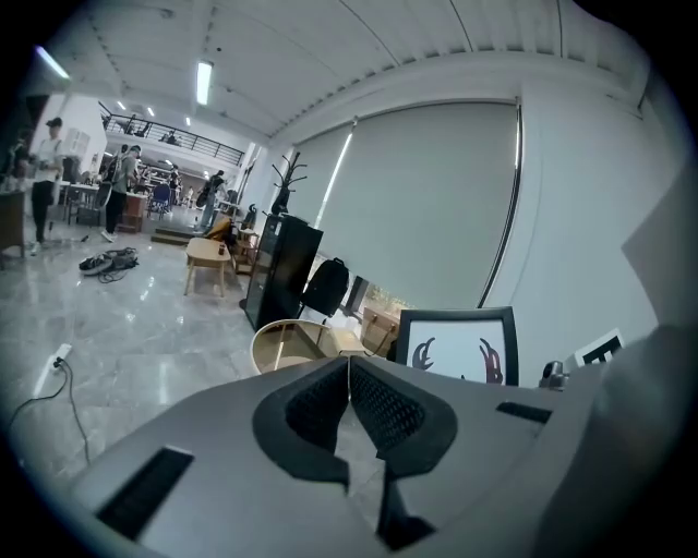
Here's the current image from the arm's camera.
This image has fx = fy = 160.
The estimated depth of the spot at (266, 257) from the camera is 1.32 m.
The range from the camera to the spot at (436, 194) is 1.07 m.
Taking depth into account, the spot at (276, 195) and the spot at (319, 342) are 2.72 m apart.
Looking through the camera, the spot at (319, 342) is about 1.10 m away.
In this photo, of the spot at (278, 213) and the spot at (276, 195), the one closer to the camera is the spot at (278, 213).
